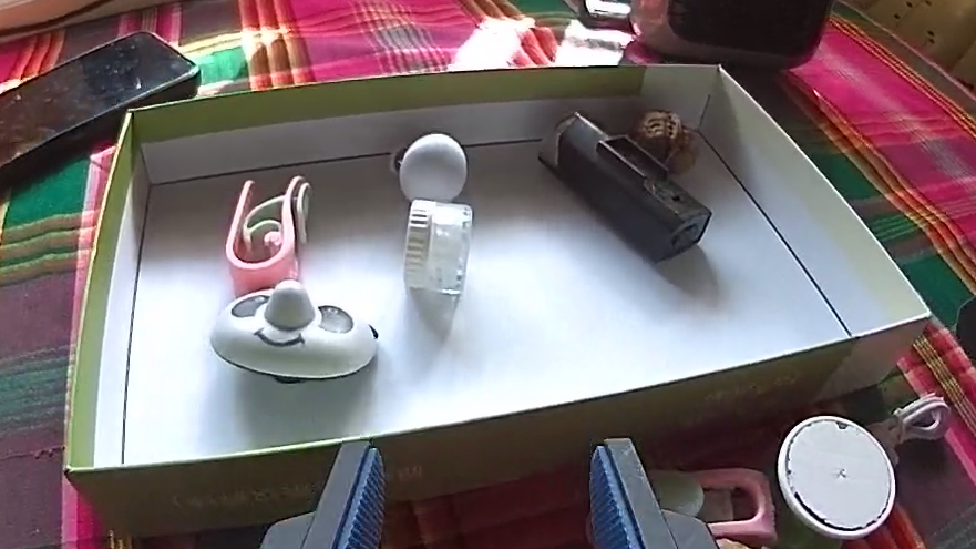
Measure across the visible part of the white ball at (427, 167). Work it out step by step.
True size ≈ 2.3 cm
Endpoints: (399, 167), (466, 167)
Size in the image = 466 − 399 = 67 px
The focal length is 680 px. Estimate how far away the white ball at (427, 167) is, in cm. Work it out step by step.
Depth = focal length × true size ÷ size in the image = 680 × 2.3 ÷ 67 = 23.3 cm
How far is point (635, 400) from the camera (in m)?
0.155
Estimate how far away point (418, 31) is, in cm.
34.2
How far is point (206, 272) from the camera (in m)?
0.212
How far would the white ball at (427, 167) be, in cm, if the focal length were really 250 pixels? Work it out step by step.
Depth = focal length × true size ÷ size in the image = 250 × 2.3 ÷ 67 = 8.6 cm
